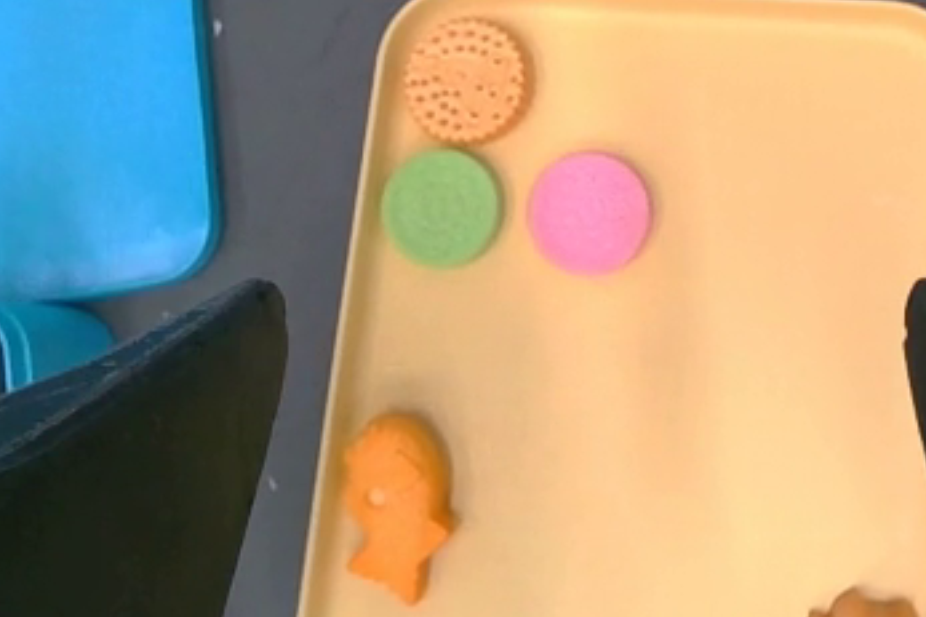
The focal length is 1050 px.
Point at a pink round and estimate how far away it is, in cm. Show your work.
Position in the image: (585, 212)
Edge pixels: (527, 213), (649, 213)
Size in pixels = 649 − 527 = 122 px
Actual size ≈ 4.5 cm
Depth = focal length × actual size / size in pixels = 1050 × 4.5 / 122 = 38.7 cm
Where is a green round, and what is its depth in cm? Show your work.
Position in the image: (444, 193)
Edge pixels: (400, 165), (485, 250)
Size in pixels = √((485 − 400)² + (250 − 165)²) = 120 px
Actual size ≈ 4.5 cm
Depth = focal length × actual size / size in pixels = 1050 × 4.5 / 120 = 39.4 cm
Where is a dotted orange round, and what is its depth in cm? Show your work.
Position in the image: (468, 70)
Edge pixels: (404, 81), (529, 81)
Size in pixels = 529 − 404 = 125 px
Actual size ≈ 4.8 cm
Depth = focal length × actual size / size in pixels = 1050 × 4.8 / 125 = 40.3 cm
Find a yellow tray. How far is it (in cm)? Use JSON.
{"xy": [681, 431], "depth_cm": 36.5}
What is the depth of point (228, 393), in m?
0.125
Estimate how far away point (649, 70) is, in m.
0.391
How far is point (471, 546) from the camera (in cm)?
36.5
